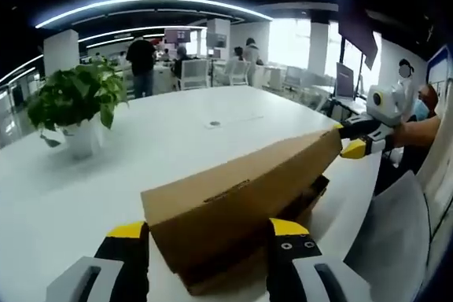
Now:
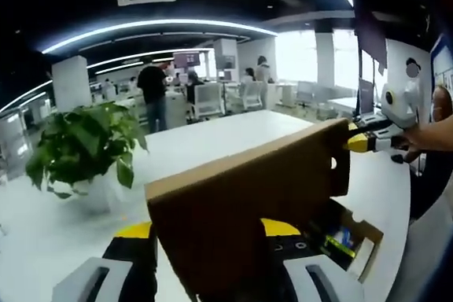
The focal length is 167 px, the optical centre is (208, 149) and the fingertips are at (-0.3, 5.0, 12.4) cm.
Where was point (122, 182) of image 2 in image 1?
[103, 123]
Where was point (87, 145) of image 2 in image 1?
[80, 89]
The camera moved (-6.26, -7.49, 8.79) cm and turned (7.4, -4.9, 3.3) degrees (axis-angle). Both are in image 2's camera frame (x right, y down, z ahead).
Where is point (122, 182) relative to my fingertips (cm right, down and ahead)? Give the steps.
In image 1: (103, 123)
Lens distortion: too large to triangulate
Depth ~ 31.6 cm
Right of the camera ~ -18.3 cm
Down from the camera ~ 7.2 cm
From the fingertips = (right, down, depth) - fingertips = (-18.3, 7.2, 31.6) - (-0.3, 5.0, 12.4) = (-18.0, 2.2, 19.2) cm
Would the fingertips close on that exact spot? no
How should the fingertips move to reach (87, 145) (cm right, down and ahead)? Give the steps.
In image 1: (80, 89)
Lens distortion: too large to triangulate
Depth ~ 24.5 cm
Right of the camera ~ -21.9 cm
Down from the camera ~ -0.6 cm
From the fingertips = (right, down, depth) - fingertips = (-21.9, -0.6, 24.5) - (-0.3, 5.0, 12.4) = (-21.6, -5.6, 12.1) cm
Would the fingertips close on that exact spot? no
